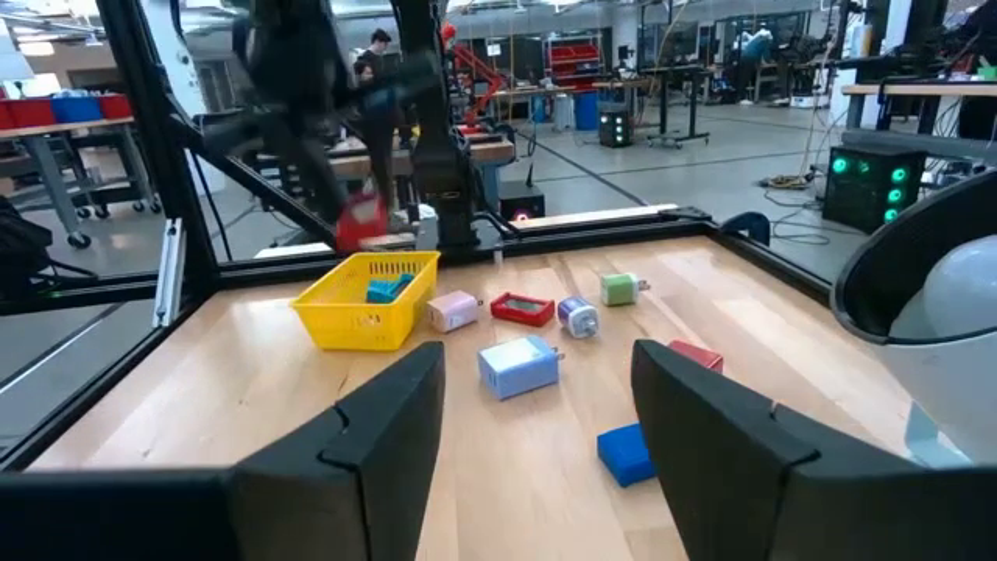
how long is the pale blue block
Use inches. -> Roughly 2.6 inches.
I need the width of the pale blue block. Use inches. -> Roughly 1.7 inches.
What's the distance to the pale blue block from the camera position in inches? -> Roughly 16.2 inches.
